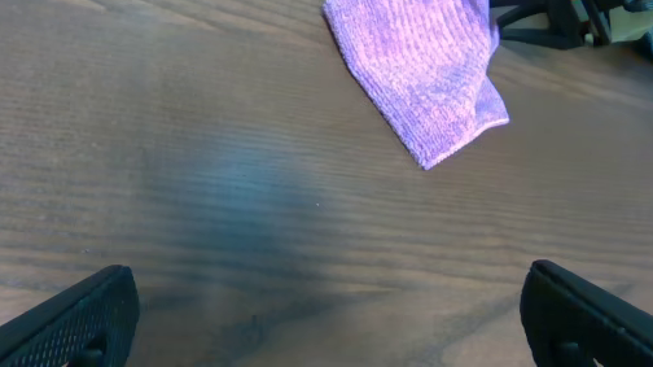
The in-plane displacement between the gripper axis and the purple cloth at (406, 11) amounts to seven centimetres to the right and one centimetre up.
